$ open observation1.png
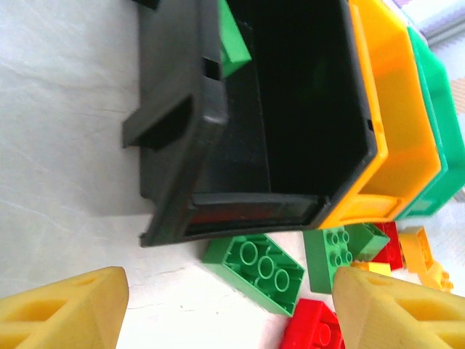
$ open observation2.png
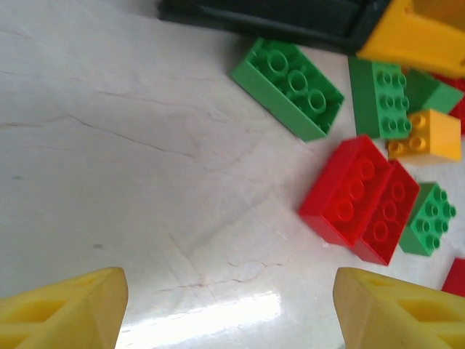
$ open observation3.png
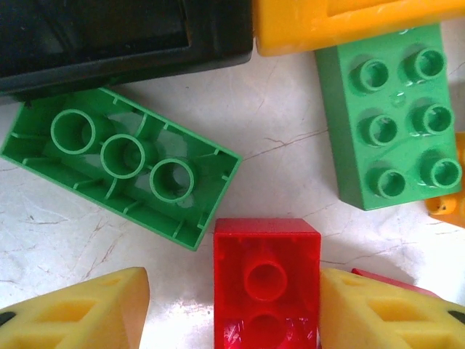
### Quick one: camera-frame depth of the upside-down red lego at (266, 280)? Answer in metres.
0.085

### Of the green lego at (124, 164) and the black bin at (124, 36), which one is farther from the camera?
green lego

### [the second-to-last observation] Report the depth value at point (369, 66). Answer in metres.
0.194

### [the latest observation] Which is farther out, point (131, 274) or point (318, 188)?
point (318, 188)

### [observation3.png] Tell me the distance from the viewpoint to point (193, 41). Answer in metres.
0.067

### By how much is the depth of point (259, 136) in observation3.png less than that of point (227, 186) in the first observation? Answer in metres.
0.082

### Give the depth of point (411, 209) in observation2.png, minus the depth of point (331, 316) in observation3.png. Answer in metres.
0.115

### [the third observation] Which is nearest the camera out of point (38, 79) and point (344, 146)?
point (38, 79)

